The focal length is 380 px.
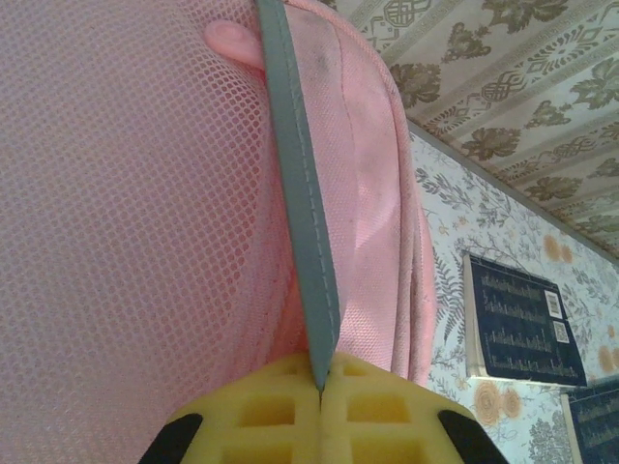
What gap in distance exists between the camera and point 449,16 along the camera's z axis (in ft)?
1.122

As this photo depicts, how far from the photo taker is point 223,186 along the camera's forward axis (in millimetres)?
113

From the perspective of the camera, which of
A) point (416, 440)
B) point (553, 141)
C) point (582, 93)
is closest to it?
point (416, 440)

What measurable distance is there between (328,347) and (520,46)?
0.394 m

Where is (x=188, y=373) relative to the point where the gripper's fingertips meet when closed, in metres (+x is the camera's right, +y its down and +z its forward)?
(-0.037, 0.005, 0.012)

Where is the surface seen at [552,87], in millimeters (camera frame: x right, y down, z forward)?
(250, -151, 388)

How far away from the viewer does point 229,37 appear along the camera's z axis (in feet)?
0.381

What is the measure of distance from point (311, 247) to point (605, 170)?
55.9 centimetres

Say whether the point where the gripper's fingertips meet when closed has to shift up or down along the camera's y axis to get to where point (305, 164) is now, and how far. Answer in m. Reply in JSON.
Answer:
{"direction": "up", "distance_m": 0.051}

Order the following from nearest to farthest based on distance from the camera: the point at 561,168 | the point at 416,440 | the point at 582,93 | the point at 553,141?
the point at 416,440
the point at 582,93
the point at 553,141
the point at 561,168

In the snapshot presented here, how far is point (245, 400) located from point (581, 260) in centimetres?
66.5

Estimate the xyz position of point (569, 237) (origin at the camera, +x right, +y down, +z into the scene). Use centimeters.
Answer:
(39.5, 0.7, 57.5)

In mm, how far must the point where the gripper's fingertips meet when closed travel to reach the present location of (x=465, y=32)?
371

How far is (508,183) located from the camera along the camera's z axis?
0.546 metres

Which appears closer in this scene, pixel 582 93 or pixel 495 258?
pixel 582 93

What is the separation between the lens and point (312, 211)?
0.088 m

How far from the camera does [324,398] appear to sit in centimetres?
6.8

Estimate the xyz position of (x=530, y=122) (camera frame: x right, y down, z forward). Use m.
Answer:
(0.255, -0.129, 0.437)

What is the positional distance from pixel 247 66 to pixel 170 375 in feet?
0.309

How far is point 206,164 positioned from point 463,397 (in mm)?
372

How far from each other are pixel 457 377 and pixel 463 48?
32.9 centimetres

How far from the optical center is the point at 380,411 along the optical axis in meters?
0.072

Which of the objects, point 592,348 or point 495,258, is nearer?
point 495,258

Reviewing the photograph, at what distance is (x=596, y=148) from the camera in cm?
45.3

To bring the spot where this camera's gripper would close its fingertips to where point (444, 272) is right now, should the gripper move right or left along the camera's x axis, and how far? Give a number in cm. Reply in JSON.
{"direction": "right", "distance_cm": 14.0}

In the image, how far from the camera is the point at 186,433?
0.194ft
